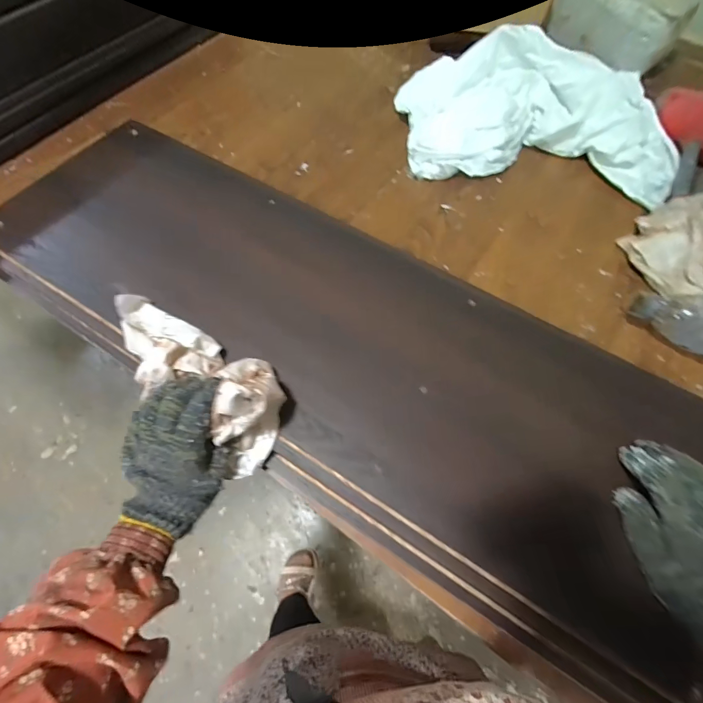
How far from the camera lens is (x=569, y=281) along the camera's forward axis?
1.609 feet

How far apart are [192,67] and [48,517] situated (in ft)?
4.383

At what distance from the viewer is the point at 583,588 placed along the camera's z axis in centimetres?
37.4

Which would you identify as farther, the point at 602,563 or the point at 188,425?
the point at 602,563

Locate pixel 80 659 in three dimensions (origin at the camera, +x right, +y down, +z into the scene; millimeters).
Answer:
(-169, 192, 232)

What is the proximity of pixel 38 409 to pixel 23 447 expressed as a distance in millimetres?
125

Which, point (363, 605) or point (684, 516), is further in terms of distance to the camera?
point (363, 605)

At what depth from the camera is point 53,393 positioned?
1.297m

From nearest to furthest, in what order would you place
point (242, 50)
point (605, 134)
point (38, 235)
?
point (38, 235), point (605, 134), point (242, 50)

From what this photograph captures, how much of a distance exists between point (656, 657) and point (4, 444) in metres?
1.698

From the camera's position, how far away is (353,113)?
0.633 m

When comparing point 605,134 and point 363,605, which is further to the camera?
point 363,605

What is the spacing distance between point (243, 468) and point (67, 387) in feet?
4.240

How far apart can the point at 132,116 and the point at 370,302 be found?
0.539 metres

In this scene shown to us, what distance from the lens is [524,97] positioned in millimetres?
568

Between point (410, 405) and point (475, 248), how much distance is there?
0.246m

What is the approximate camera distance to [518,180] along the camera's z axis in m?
0.567

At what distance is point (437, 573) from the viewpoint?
0.333 m

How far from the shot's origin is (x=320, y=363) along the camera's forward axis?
408mm

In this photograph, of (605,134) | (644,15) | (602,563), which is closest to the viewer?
(602,563)

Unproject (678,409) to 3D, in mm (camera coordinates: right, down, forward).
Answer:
(335, 59, 382)

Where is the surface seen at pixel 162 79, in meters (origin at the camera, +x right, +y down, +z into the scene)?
(-0.342, -0.492, 0.675)

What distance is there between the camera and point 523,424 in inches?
15.40
